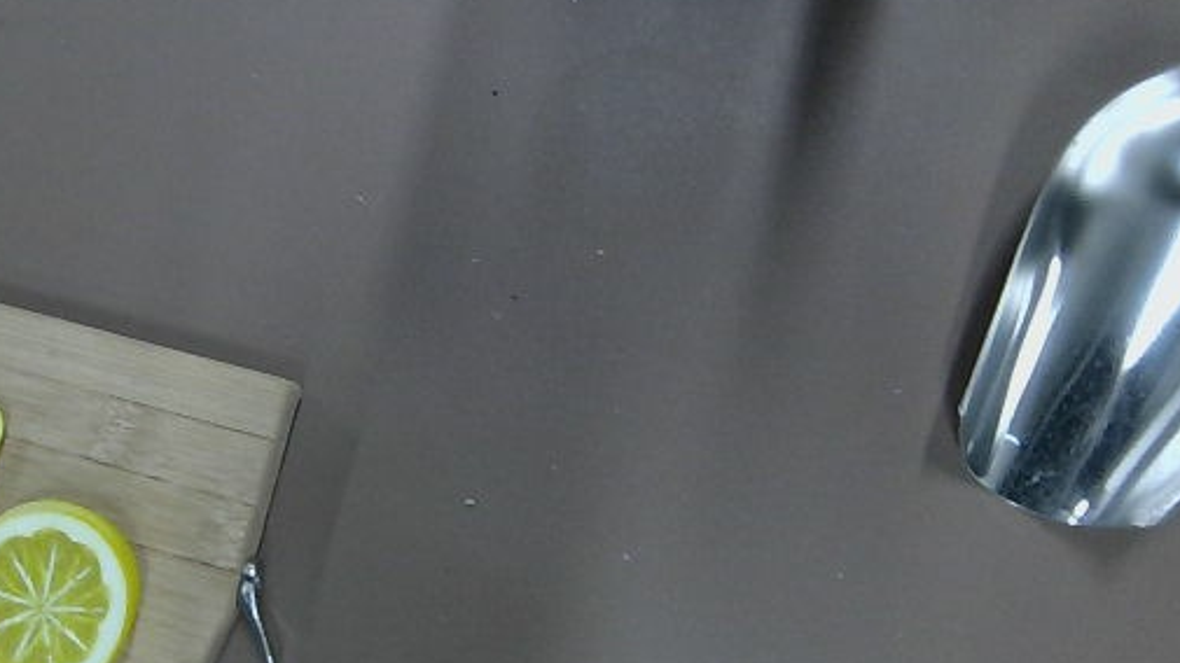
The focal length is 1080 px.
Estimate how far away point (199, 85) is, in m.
0.390
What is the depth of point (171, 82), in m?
0.390
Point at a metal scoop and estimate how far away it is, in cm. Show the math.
Location: (1101, 402)
Opposite edges: (1098, 113), (1098, 526)
Size in the image = 526 − 113 = 413 px
Real size ≈ 12.8 cm
Depth = focal length × real size ÷ size in the image = 1080 × 12.8 ÷ 413 = 33.5 cm
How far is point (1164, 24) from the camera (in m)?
0.368
